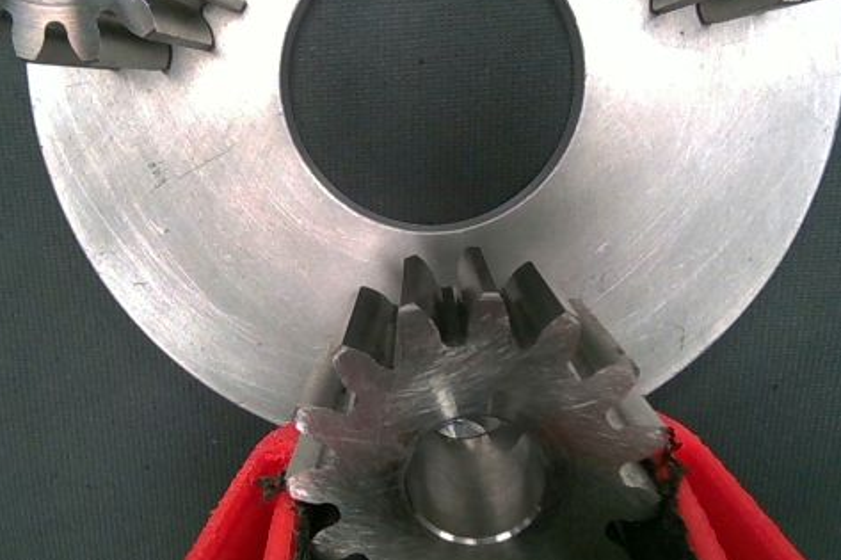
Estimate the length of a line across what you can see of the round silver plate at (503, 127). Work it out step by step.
Real span: about 13.8 cm
Endpoints: (38, 127), (834, 127)
Span in the image = 834 - 38 = 796 px
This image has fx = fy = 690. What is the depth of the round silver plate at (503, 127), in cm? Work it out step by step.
Distance = focal length * real span / span in the image = 690 * 13.8 / 796 = 12.0 cm
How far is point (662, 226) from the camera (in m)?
0.120
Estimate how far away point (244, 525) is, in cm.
7.3
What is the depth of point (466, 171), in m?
0.125
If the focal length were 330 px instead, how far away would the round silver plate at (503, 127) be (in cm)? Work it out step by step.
Distance = focal length * real span / span in the image = 330 * 13.8 / 796 = 5.7 cm
